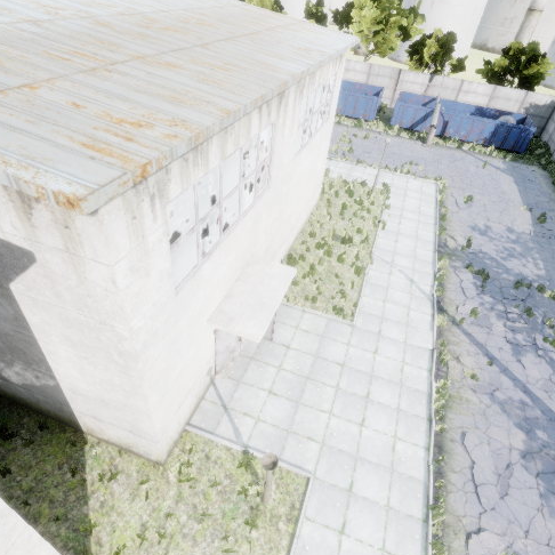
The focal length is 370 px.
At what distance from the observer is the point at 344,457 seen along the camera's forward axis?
33.2 feet

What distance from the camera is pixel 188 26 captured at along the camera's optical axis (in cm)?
1121

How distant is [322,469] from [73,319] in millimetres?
7407

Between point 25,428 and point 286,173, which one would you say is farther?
point 286,173

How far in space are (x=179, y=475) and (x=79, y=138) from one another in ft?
27.0

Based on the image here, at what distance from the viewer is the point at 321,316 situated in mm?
14356

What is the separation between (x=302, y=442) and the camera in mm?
10348

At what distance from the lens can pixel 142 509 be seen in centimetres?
870

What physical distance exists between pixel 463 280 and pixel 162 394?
14611 millimetres

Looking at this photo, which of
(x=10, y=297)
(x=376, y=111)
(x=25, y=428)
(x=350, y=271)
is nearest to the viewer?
(x=10, y=297)

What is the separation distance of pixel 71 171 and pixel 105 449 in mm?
8325

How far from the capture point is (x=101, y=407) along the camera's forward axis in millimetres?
8487

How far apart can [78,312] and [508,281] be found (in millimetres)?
18279

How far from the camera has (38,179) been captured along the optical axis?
3.96 m

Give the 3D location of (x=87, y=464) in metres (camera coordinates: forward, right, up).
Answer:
(9.38, -4.92, -4.85)

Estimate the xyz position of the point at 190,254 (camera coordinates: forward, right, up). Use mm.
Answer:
(16485, -3908, 1021)

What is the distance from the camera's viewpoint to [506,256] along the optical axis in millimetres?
19122

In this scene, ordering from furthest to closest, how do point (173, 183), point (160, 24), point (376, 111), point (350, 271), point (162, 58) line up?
point (376, 111), point (350, 271), point (160, 24), point (162, 58), point (173, 183)

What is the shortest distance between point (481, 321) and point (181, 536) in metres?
13.2

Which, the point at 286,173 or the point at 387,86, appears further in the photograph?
the point at 387,86

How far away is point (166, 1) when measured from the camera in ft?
44.6

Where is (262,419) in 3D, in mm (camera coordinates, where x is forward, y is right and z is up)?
(10781, -451, -4258)

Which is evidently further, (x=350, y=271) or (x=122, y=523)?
(x=350, y=271)
